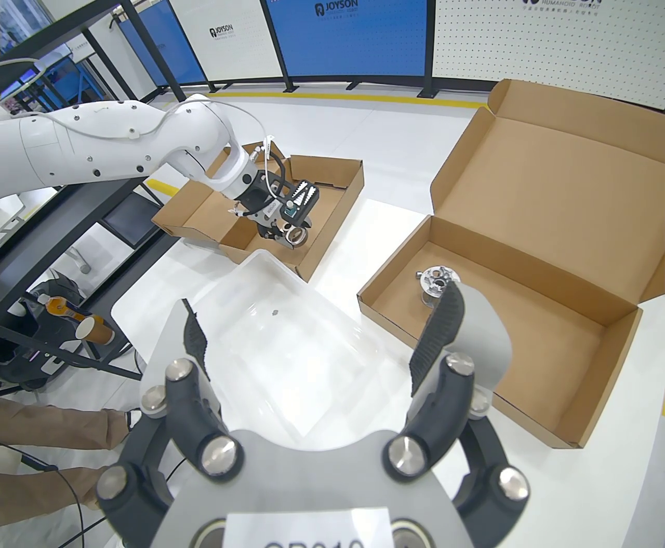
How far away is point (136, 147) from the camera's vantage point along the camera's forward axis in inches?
11.80

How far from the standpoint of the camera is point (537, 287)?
0.385 m

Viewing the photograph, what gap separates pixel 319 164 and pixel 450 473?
2.089 feet

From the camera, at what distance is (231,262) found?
0.589 metres

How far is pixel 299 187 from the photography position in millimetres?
389

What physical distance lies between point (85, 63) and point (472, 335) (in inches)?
154.16

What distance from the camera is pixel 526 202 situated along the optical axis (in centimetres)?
37.5

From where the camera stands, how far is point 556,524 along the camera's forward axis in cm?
25.2

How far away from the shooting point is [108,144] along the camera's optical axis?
0.938 ft

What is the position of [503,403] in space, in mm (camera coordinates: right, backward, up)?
(211, -283, -151)

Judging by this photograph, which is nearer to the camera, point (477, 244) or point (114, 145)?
point (114, 145)

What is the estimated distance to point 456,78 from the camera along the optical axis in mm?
1499

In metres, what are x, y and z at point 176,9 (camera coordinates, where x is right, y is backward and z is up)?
(-1.380, -2.130, 2.532)

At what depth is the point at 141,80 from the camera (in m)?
2.873

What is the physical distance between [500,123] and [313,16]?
2.038 m

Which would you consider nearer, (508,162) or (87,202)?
(508,162)

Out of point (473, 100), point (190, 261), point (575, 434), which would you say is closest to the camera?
point (575, 434)

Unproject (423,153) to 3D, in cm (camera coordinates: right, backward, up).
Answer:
(57.1, -138.5, 68.7)

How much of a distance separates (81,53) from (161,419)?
3.780 metres

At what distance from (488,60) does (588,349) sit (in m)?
1.778

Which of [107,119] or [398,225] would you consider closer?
[107,119]

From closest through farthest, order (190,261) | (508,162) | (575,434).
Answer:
1. (575,434)
2. (508,162)
3. (190,261)

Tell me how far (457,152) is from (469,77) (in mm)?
1612
